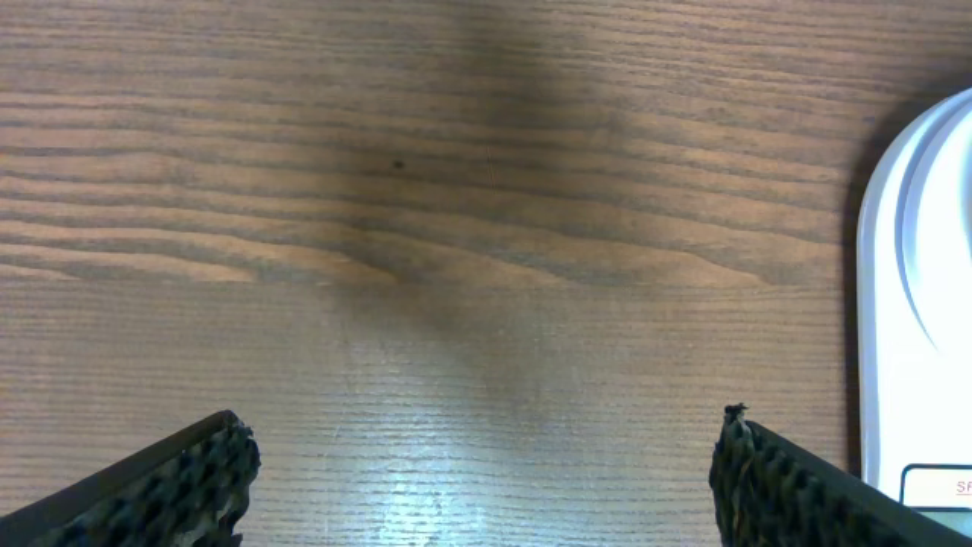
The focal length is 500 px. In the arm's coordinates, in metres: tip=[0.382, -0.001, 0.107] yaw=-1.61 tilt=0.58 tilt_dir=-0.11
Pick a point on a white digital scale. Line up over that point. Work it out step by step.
White digital scale: pixel (916, 211)
Spot straight below the gripper: (472, 385)
Offset right in the picture ≈ 0.174 m
Offset up in the picture ≈ 0.072 m
Picture right, in the arm's axes = (cos(yaw), sin(yaw)) = (cos(-1.61), sin(-1.61)) = (-0.039, -0.999)
Picture up, in the arm's axes = (-sin(yaw), cos(yaw)) = (0.999, -0.039)
Move = offset right · picture right + offset up · picture up = 0.174 · (-0.039, -0.999) + 0.072 · (0.999, -0.039) = (0.065, -0.177) m
New position = tip + move = (0.382, -0.001) + (0.065, -0.177) = (0.447, -0.178) m
Distance to move = √(0.065² + (-0.177)²) = 0.189 m
Lined up before the move (within 0.02 m)? 0.189 ≥ 0.02, so no
